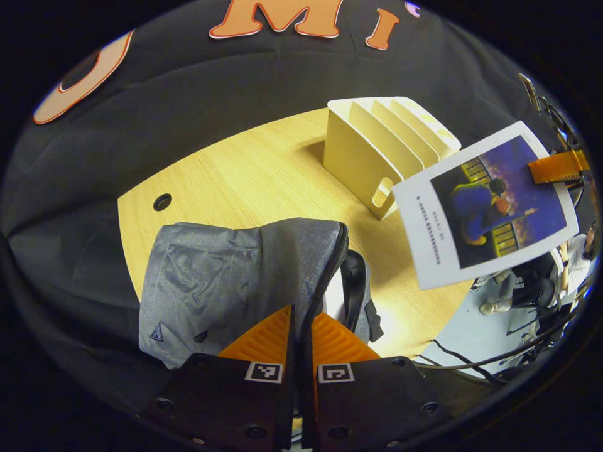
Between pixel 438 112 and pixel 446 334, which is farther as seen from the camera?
pixel 438 112

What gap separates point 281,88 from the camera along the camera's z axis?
18.38 inches

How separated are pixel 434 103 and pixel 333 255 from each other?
37.66 inches

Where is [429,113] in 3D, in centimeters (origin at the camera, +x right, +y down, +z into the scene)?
(38.3, -38.3, 41.9)

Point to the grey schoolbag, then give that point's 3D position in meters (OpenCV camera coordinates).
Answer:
[223,276], at (-0.127, 0.093, 0.300)

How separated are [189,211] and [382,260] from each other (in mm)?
430

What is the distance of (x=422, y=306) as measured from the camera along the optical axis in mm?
315

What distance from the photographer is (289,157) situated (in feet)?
1.669

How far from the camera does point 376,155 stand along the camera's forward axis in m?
0.317

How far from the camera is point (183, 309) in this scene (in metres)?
0.254

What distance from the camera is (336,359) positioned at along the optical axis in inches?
2.98

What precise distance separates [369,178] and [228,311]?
37.1 cm

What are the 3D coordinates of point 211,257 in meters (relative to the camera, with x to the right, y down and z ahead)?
(-0.153, 0.060, 0.316)

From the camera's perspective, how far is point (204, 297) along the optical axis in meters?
0.274

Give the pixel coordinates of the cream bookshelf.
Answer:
(380, 150)

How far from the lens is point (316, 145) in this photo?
542 millimetres

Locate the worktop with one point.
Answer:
(248, 176)

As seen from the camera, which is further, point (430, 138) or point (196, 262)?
point (430, 138)

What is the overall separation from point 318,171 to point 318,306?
1.370 feet

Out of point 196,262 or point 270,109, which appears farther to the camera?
point 270,109
